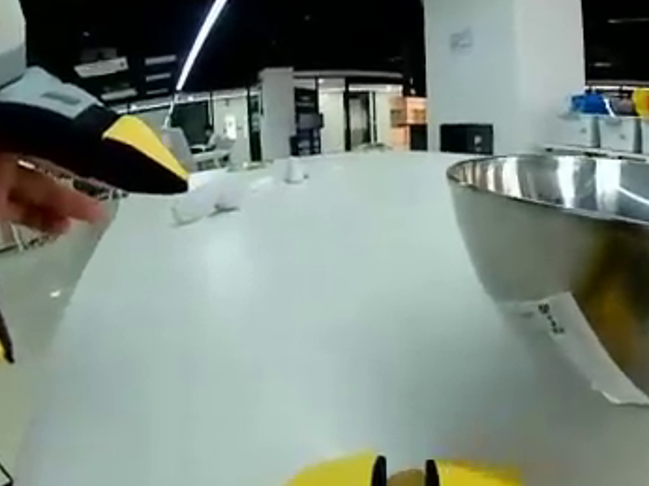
estimated depth of the white table at (256, 319) ... 24.5 centimeters
camera depth of the spot at (197, 139) ... 668.1 centimeters
the spot at (182, 458) depth from viewpoint ... 13.2 centimeters
the spot at (642, 438)/the spot at (239, 237) closer to camera ... the spot at (642, 438)
the spot at (582, 190) distance from viewpoint ... 18.2 centimeters
the spot at (297, 132) distance from lens ... 642.7 centimeters
camera-to-spot at (169, 42) distance ... 504.3 centimeters
